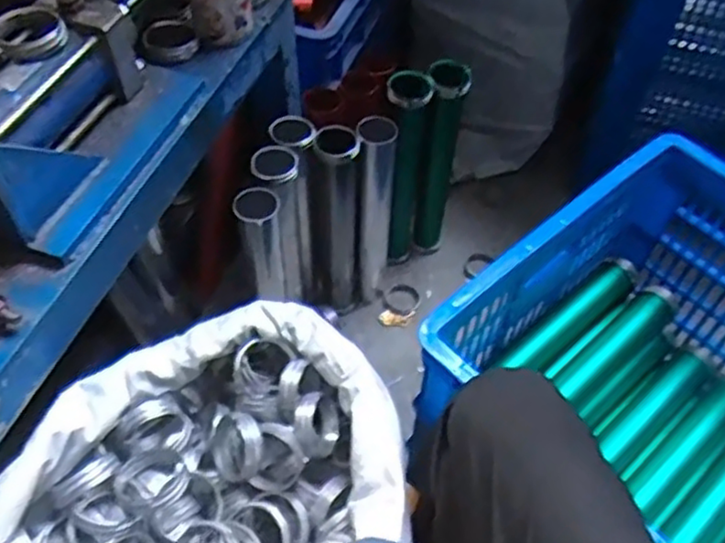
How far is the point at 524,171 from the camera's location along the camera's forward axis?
1297mm

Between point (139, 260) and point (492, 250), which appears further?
point (492, 250)

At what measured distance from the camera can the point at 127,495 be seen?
572 mm

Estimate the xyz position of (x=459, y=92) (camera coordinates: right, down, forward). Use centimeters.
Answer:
(13.3, -24.4, 93.5)

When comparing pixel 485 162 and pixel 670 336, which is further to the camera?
pixel 485 162

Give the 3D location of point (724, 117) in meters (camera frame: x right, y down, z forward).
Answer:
(0.572, -0.244, 1.083)

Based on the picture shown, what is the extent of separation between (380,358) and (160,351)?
553 millimetres

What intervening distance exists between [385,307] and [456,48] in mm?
467

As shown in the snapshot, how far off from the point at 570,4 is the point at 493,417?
0.82 metres

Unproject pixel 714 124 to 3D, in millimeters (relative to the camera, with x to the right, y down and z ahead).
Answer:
(560, -234, 1090)

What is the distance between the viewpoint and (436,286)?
3.859 feet

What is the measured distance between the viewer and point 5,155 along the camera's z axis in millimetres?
506

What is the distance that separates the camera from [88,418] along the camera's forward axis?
1.858 feet

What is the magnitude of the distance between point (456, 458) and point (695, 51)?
2.600ft

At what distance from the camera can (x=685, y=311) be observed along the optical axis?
3.074 feet

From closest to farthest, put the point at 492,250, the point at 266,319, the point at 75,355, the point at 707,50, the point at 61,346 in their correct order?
the point at 61,346, the point at 266,319, the point at 75,355, the point at 707,50, the point at 492,250

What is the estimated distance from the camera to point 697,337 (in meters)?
0.94

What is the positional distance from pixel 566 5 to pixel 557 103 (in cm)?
16.9

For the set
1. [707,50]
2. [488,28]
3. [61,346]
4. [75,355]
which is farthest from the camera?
[488,28]

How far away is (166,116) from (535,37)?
0.70m

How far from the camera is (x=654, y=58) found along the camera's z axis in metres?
1.04

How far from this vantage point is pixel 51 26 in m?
0.60

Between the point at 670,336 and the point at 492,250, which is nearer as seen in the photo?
the point at 670,336
